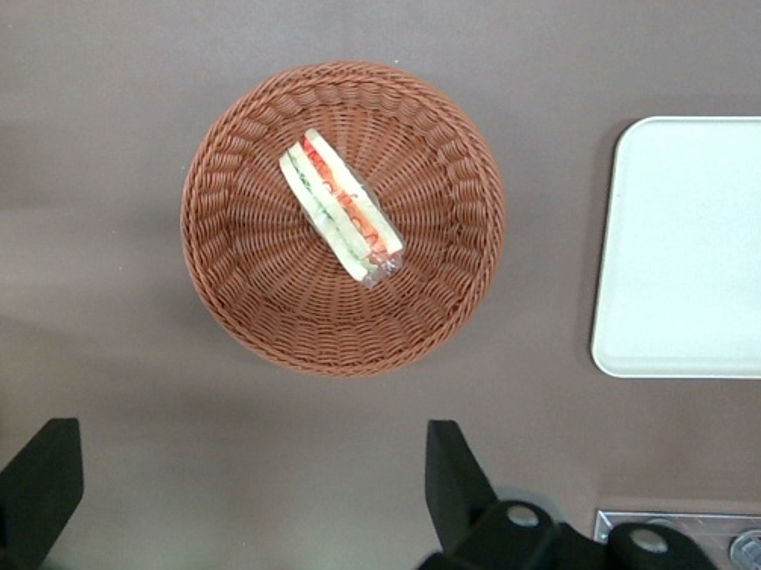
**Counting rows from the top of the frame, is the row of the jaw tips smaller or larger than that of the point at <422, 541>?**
Smaller

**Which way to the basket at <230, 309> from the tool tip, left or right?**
Left

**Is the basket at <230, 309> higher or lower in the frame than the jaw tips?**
Higher

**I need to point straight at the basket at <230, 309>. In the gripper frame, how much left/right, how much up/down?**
55 mm to the left, 80 mm down

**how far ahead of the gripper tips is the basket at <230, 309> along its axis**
Approx. 397 mm

